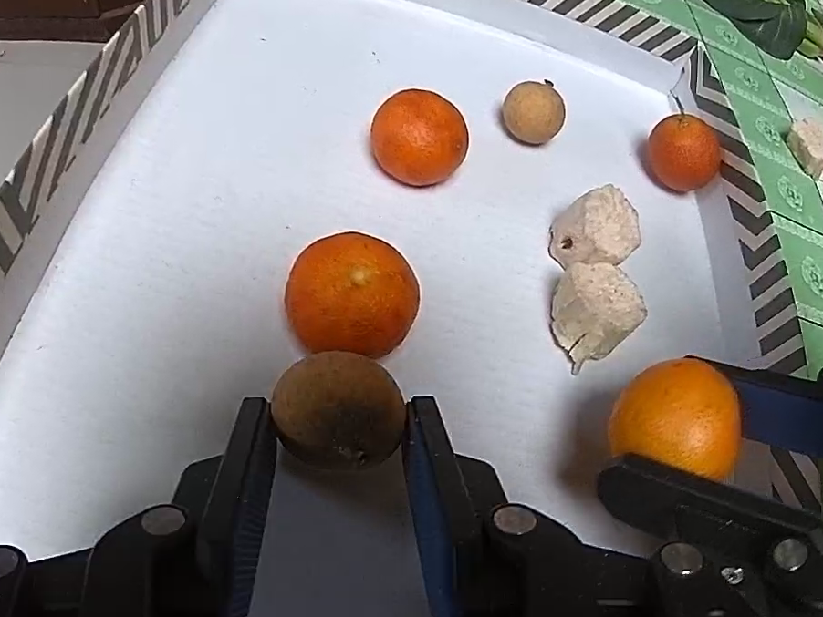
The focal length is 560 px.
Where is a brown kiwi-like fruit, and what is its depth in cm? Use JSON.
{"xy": [337, 408], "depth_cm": 10.9}
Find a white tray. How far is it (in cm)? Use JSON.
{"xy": [146, 255], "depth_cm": 15.3}
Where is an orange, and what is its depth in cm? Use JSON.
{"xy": [351, 294], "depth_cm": 12.8}
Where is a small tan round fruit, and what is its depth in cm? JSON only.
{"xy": [534, 112], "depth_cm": 18.6}
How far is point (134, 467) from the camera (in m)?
0.123
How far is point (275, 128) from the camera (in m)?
0.186
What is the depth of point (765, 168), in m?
0.228
